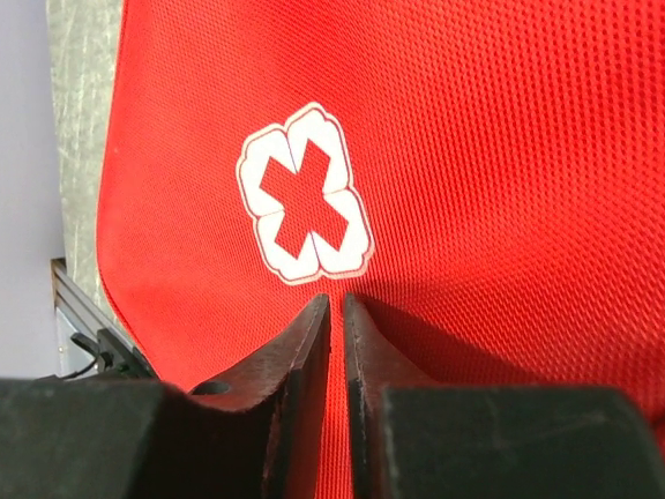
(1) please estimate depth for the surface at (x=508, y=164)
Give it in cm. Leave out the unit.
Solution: 11.2
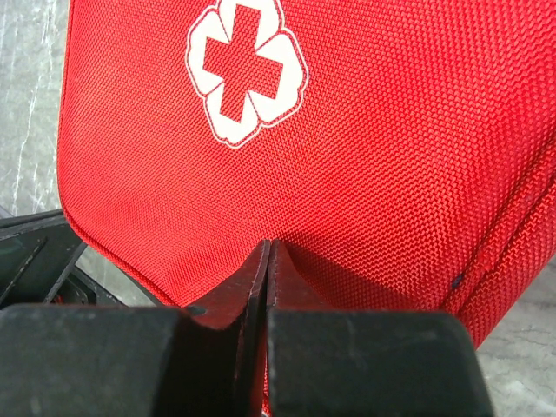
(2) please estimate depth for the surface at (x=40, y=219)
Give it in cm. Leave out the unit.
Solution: 22.4
